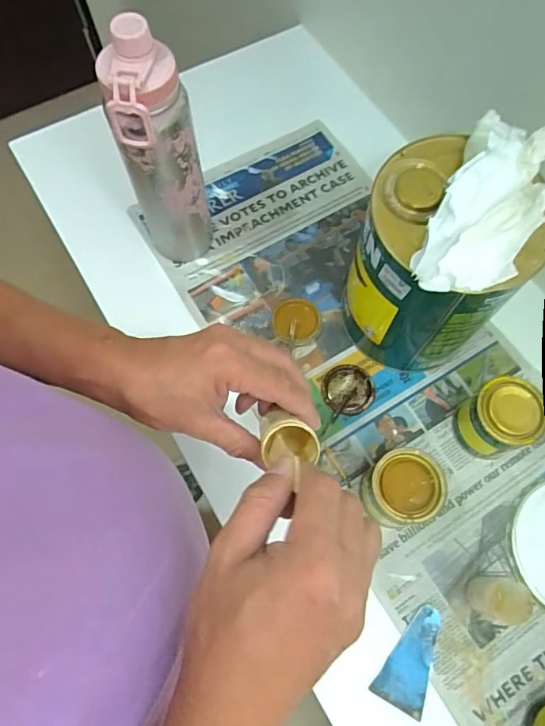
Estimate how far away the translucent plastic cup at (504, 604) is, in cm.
46.8
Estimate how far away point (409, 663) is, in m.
0.483
